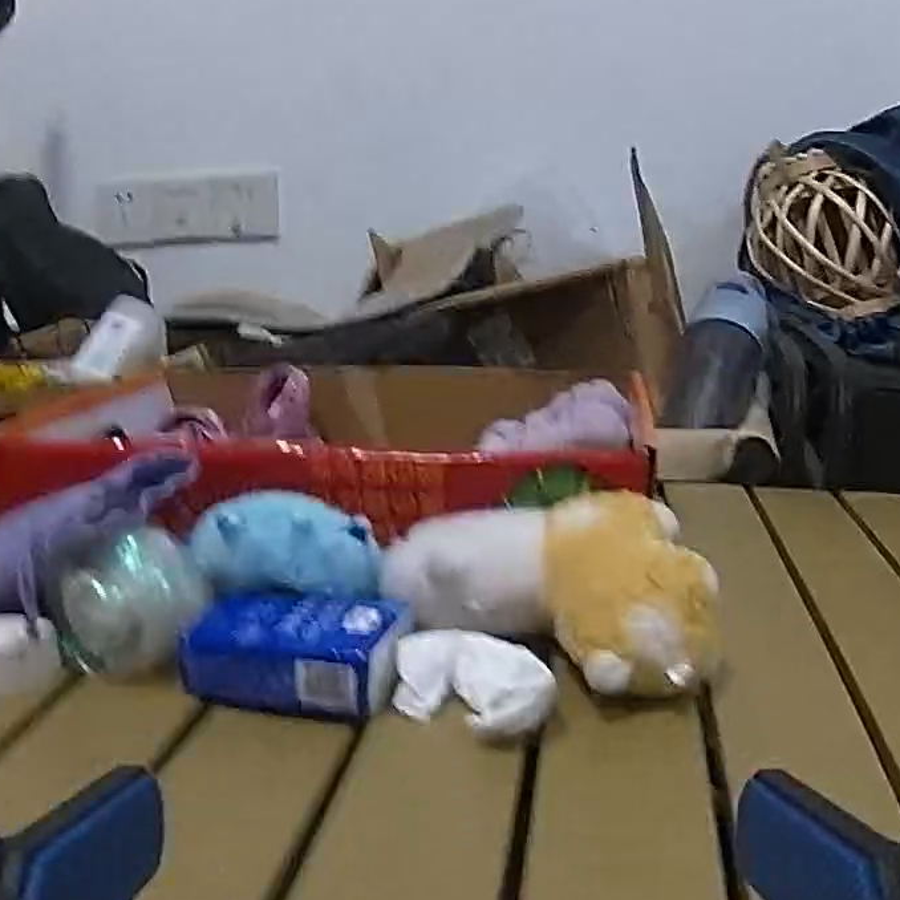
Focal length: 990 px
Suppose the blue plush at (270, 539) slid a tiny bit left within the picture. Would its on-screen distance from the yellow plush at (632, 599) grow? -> yes
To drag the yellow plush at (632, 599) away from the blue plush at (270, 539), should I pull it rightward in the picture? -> yes
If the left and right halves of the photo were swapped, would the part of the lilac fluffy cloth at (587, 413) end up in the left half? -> yes
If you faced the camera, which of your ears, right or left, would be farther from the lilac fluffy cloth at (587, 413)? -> right
